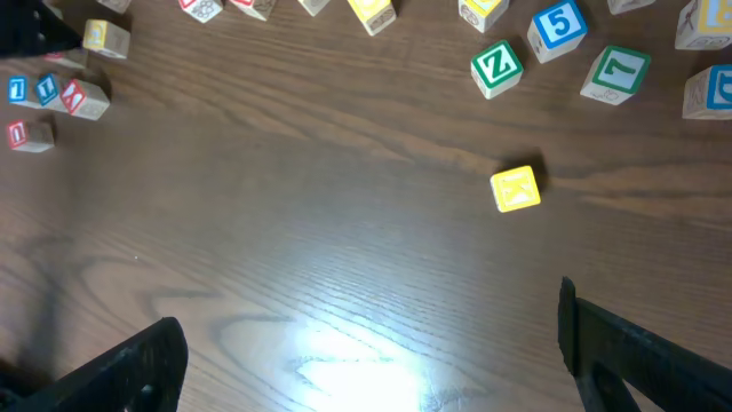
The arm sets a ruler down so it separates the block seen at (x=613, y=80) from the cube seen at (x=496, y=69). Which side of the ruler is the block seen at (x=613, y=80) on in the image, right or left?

right

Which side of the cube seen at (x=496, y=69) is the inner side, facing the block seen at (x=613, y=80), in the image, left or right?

right

